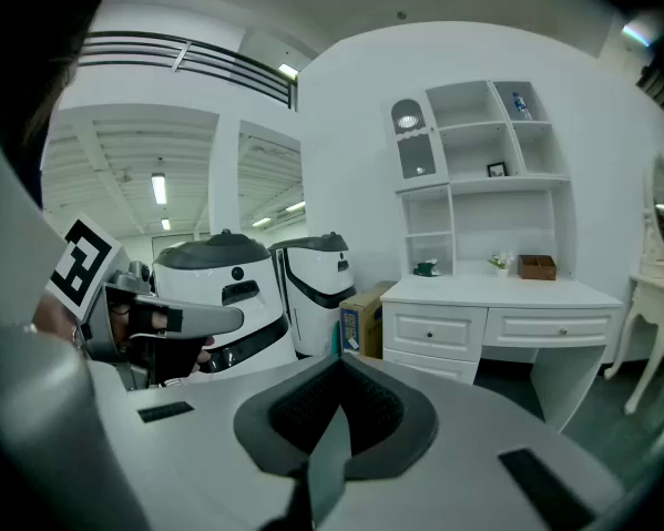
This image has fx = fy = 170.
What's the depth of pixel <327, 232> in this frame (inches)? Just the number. 65.6
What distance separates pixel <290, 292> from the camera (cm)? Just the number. 110.0
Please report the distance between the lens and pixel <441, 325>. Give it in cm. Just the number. 50.8
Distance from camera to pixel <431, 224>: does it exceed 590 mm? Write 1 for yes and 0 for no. 1
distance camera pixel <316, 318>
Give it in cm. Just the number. 104.4
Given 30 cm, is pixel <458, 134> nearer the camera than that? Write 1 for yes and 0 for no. 0
